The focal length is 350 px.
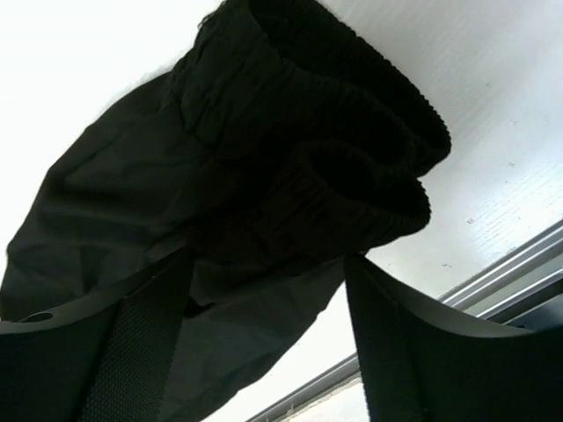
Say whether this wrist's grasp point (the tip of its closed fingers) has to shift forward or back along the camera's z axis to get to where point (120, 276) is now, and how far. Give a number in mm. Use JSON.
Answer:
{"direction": "forward", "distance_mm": 51}

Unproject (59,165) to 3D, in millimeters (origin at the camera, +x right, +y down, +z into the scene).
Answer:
(-105, -24, 161)

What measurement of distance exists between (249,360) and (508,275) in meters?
0.209

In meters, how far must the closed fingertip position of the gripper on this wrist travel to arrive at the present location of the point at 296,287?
0.079

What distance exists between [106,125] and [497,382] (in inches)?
6.30

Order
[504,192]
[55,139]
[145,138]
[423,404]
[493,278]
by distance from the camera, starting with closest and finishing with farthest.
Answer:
[423,404] → [145,138] → [55,139] → [504,192] → [493,278]

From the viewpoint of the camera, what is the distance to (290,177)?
4.62 inches

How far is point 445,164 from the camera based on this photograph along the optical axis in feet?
0.591

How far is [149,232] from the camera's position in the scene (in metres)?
0.174

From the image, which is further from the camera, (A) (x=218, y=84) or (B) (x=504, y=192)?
(B) (x=504, y=192)

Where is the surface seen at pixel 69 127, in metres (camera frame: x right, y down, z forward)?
(-0.101, -0.042, 0.163)

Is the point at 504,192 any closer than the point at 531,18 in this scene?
No

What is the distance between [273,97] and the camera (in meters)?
0.119

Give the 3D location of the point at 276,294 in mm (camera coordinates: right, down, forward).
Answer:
(-3, 51, 224)

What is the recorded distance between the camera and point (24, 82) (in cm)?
14.7

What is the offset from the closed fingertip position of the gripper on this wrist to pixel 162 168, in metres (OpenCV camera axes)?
(-0.047, -0.038, 0.003)

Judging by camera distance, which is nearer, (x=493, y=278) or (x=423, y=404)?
(x=423, y=404)

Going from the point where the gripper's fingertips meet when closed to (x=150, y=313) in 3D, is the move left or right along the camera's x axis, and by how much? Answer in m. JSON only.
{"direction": "left", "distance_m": 0.032}

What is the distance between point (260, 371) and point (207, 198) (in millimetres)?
216

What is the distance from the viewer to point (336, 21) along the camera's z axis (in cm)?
12.8

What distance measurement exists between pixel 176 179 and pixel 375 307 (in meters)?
0.103

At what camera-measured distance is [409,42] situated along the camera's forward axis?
0.140m

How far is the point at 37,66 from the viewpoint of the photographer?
0.143m

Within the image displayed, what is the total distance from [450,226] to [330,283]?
82 millimetres

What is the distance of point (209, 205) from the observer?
15.7 cm

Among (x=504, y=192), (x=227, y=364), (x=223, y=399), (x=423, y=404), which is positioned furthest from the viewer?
(x=223, y=399)

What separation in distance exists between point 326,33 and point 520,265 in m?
0.212
